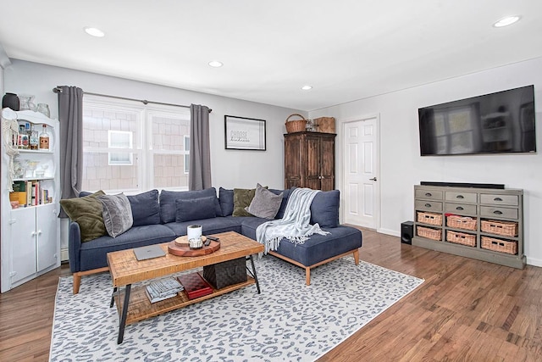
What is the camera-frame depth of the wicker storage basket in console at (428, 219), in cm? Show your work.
Opposite edges: (416, 216), (442, 220)
Physical size parallel to the image plane ≈ 37.4 cm
Size in the image = sqrt((442 - 416)^2 + (220 - 216)^2) = 26 px
Focal length ≈ 270 px
Depth = focal length * physical size / size in the image = 270 * 37.4 / 26 = 388.4 cm
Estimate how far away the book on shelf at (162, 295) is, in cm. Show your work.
Opposite edges: (145, 291), (178, 292)
Physical size parallel to the image plane ≈ 26.4 cm
Size in the image = sqrt((178 - 145)^2 + (292 - 291)^2) = 33 px
Depth = focal length * physical size / size in the image = 270 * 26.4 / 33 = 216.0 cm
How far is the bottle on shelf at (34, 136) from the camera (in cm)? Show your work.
Opposite edges: (32, 123), (33, 149)
Physical size parallel to the image plane ≈ 29.1 cm
Size in the image = sqrt((33 - 32)^2 + (149 - 123)^2) = 26 px
Depth = focal length * physical size / size in the image = 270 * 29.1 / 26 = 302.2 cm
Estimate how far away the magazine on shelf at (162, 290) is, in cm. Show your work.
Opposite edges: (146, 294), (180, 283)
Physical size parallel to the image plane ≈ 30.0 cm
Size in the image = sqrt((180 - 146)^2 + (294 - 283)^2) = 36 px
Depth = focal length * physical size / size in the image = 270 * 30.0 / 36 = 225.0 cm
